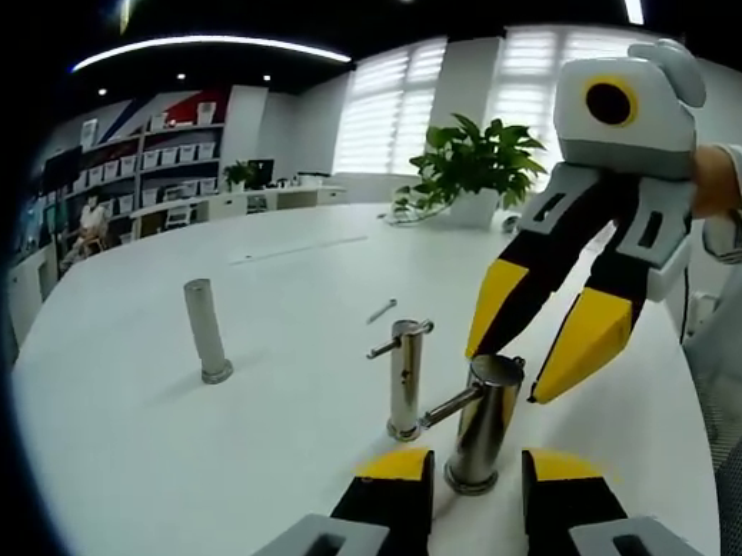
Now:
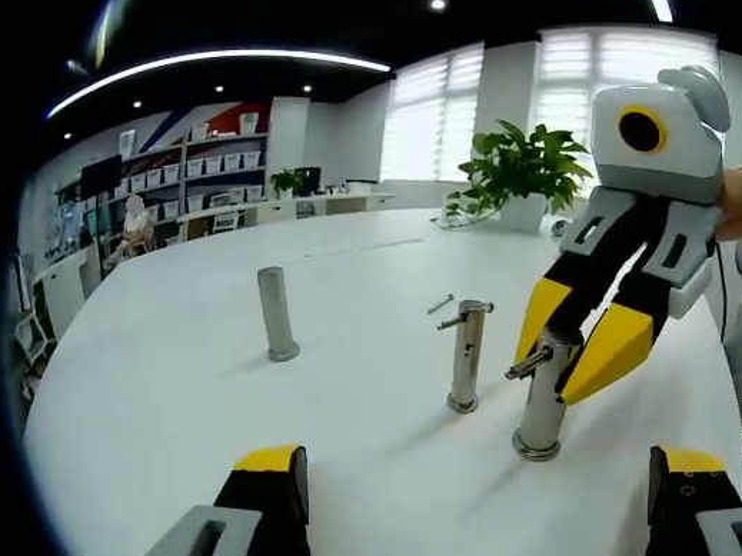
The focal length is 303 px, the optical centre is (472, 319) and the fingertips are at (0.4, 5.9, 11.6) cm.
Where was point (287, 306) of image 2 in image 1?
[216, 322]
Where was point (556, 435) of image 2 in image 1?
[492, 466]
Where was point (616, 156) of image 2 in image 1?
[582, 130]
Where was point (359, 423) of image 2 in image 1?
[291, 456]
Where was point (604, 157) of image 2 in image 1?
[567, 132]
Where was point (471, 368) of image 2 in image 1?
[408, 395]
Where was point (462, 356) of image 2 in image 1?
[399, 384]
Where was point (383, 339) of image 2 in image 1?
[320, 354]
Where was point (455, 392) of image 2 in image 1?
[394, 418]
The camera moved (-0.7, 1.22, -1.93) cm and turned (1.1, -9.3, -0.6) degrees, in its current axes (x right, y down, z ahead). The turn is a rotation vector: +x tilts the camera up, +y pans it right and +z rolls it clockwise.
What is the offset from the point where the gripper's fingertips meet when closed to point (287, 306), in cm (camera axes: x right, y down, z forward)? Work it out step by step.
Match in image 1: (216, 322)
Lens distortion: too large to triangulate
Estimated depth ≈ 18.6 cm
Right of the camera ≈ -13.1 cm
Down from the camera ≈ -0.9 cm
From the fingertips = (right, down, depth) - fingertips = (-13.1, -0.9, 18.6) - (0.4, 5.9, 11.6) = (-13.5, -6.8, 7.0) cm
Between the fingers? no
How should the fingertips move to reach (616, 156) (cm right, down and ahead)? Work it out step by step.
Match in image 1: (582, 130)
Lens distortion: too large to triangulate
Estimated depth ≈ 13.7 cm
Right of the camera ≈ 8.1 cm
Down from the camera ≈ -9.1 cm
From the fingertips = (right, down, depth) - fingertips = (8.1, -9.1, 13.7) - (0.4, 5.9, 11.6) = (7.7, -15.0, 2.1) cm
Between the fingers? no
